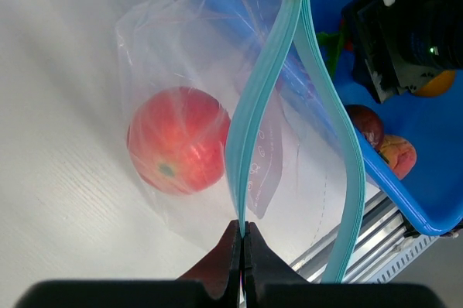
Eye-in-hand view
Of the tray at [433, 194] and the bag at [155, 62], the object closer to the gripper's fingertips is the bag.
In the image, the sideways direction away from the red tomato at [178, 149] for the gripper is right.
The way the red tomato at [178, 149] must go, vertically in the frame, to land at the bag at [155, 62] is up.
versus the tray at [433, 194], the red tomato at [178, 149] in camera depth: closer
